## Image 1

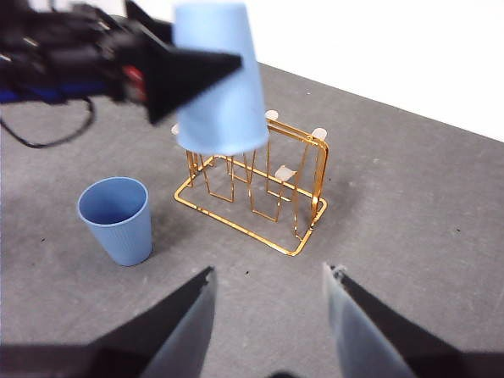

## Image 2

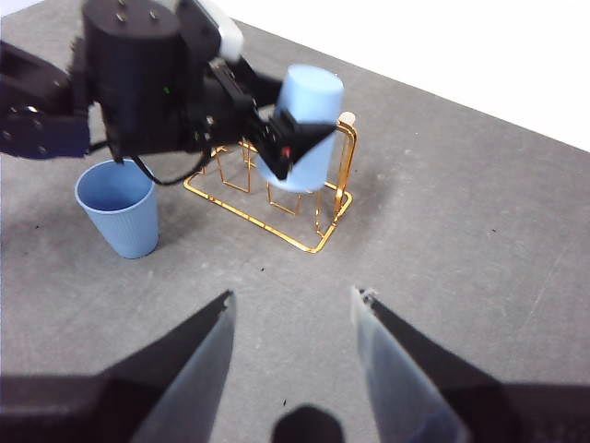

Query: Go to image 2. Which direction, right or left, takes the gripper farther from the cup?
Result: Right
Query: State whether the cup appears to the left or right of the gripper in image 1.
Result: Left
